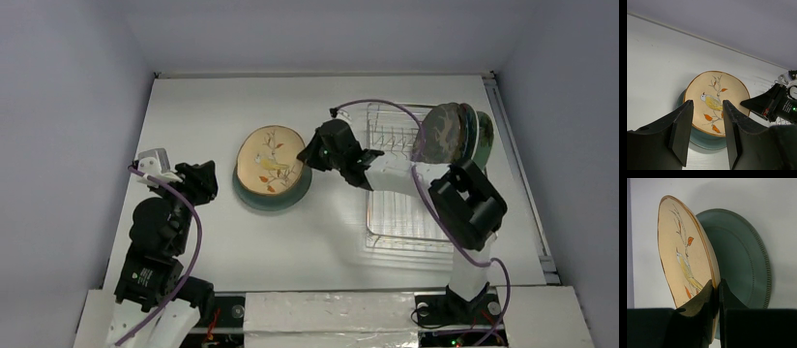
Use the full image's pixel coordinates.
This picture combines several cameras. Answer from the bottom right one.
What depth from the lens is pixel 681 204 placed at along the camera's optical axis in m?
0.155

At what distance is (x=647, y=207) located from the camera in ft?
1.424

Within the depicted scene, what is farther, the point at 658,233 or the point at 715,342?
the point at 658,233

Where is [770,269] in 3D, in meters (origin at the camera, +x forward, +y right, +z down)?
(0.182, 0.076, 0.009)

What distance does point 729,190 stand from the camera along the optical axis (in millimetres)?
226

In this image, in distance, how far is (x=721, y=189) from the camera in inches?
9.33

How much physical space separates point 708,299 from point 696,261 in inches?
3.49

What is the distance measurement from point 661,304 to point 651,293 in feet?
0.227

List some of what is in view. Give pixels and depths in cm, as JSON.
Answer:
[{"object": "teal plate", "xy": [743, 259], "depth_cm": 20.6}]

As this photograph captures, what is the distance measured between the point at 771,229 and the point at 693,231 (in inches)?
3.97

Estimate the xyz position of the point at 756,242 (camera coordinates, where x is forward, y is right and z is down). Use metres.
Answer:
(0.192, 0.061, -0.027)

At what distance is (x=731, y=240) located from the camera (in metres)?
0.218

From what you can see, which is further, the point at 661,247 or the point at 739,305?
the point at 661,247

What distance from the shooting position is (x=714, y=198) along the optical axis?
0.817 ft

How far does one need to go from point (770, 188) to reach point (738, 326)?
19.9cm

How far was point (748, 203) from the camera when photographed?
0.204m

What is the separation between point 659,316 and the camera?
0.110ft
